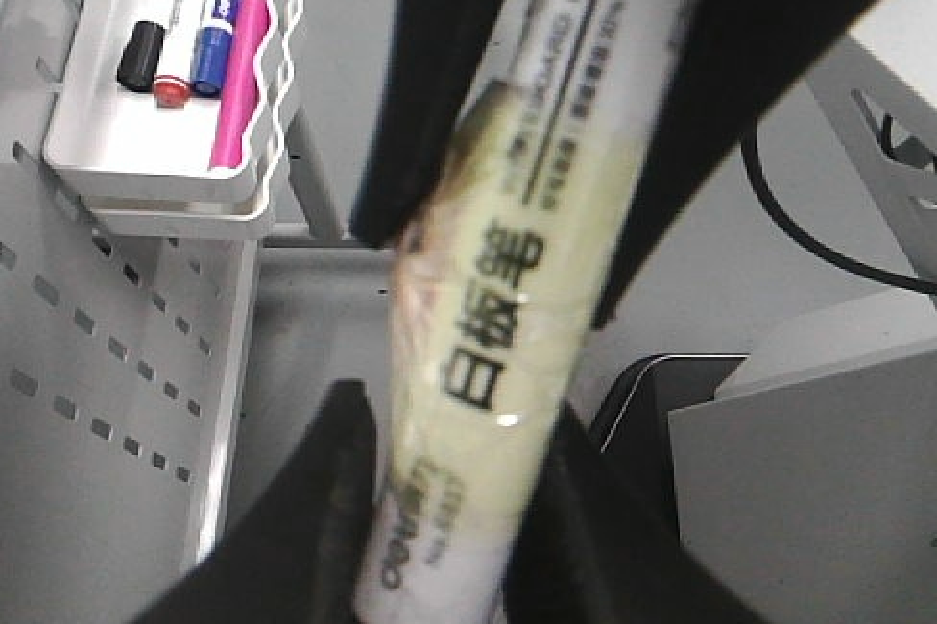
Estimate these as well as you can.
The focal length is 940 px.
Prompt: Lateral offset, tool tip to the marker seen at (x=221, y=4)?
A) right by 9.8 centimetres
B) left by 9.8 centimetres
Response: B

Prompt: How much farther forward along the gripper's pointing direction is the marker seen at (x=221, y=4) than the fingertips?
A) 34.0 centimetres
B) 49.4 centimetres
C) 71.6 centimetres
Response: A

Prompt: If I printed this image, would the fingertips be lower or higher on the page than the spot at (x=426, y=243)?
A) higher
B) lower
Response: B

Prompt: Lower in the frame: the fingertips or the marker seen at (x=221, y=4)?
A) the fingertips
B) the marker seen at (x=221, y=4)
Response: A

